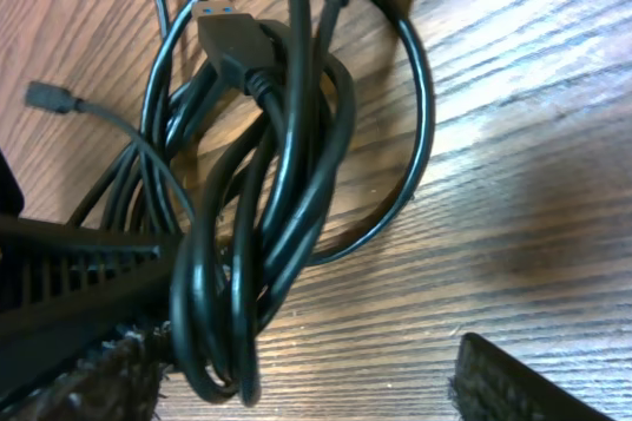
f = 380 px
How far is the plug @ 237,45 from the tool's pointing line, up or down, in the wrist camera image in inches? Estimate: 2.7 inches up.
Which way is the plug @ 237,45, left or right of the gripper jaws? Left, as far as I can tell.
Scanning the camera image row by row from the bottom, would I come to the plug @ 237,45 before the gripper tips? No.
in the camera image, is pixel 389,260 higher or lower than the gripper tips In the camera image, pixel 389,260 appears higher than the gripper tips.
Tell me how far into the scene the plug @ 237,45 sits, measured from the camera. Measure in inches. Looks like 4.5 inches.
